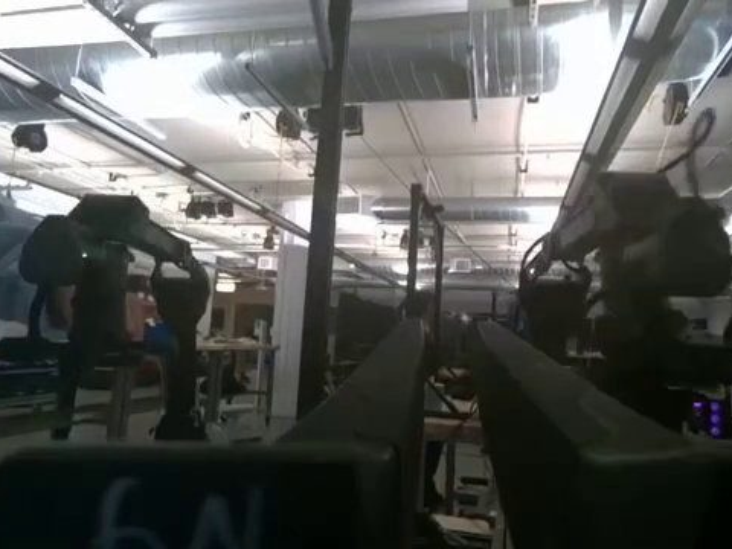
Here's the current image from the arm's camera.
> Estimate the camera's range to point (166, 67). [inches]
Roughly 112.1 in.
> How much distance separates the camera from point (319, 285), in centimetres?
Roughly 82.1 cm.
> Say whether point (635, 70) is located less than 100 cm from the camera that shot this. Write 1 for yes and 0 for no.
0
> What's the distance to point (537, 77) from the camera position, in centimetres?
Roughly 242.6 cm.
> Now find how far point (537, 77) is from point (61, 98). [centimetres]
Roughly 278.9 cm.
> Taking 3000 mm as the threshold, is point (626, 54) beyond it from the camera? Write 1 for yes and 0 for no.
0
